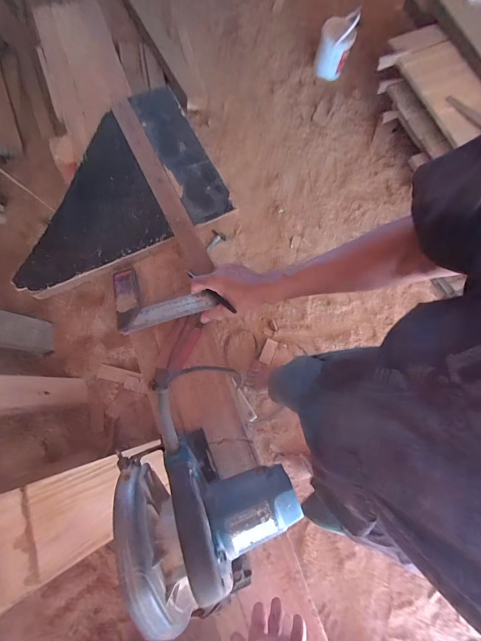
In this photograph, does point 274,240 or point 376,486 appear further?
point 274,240

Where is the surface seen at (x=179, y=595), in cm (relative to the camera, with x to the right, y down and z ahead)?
(-7.6, 34.6, 37.8)

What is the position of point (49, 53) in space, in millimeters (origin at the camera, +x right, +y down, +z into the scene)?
(-401, -563, 644)

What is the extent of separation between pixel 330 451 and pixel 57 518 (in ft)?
2.043

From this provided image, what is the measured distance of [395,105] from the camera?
138.5cm

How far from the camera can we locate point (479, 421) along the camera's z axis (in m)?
0.190

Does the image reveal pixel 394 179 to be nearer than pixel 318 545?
No

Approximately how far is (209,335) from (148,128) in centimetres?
46.0

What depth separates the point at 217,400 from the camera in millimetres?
540

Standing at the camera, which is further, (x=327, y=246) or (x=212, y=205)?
(x=327, y=246)

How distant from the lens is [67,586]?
905 mm

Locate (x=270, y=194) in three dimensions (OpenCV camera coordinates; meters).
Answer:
(0.142, -0.598, 1.437)

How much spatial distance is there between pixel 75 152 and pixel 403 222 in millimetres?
632

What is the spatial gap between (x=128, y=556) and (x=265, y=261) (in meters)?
1.208

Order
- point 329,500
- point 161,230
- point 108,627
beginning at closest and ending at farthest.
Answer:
point 329,500
point 161,230
point 108,627

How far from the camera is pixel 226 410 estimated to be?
1.764 feet

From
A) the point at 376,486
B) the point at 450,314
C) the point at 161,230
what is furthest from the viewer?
the point at 161,230

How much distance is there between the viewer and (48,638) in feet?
2.784

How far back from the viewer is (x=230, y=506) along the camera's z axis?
39.1 cm

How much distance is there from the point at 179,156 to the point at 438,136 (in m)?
1.244

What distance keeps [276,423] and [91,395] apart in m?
0.708

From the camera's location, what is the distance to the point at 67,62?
2.133 ft

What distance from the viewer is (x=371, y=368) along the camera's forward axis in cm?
35.5
